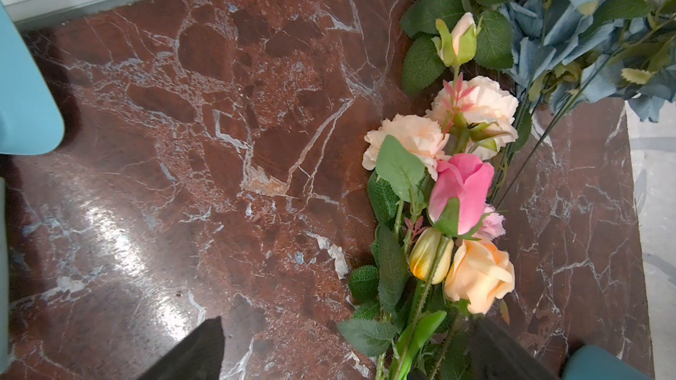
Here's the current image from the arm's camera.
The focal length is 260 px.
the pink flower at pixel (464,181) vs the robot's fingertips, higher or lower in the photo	higher
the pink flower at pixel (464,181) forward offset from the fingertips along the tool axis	10.1 centimeters
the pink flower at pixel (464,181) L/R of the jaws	right
